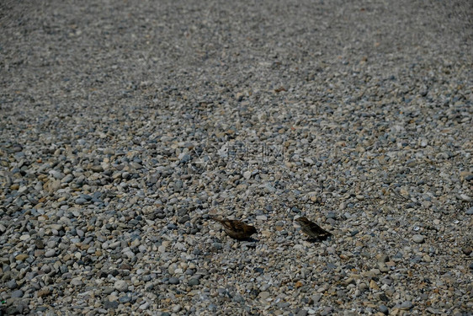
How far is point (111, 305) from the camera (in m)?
3.607
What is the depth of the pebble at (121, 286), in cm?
376.6
